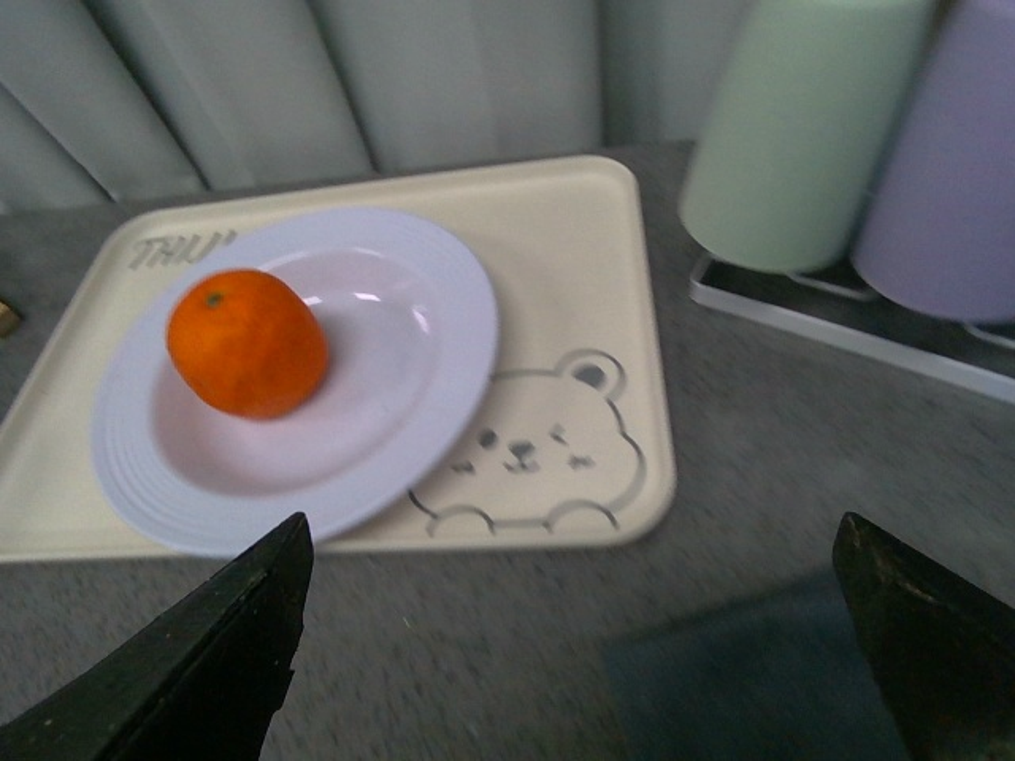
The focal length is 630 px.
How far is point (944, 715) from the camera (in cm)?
7.9
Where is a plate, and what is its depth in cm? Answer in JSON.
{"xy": [199, 476], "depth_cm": 31.1}
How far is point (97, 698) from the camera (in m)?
0.06
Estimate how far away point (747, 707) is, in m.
0.23
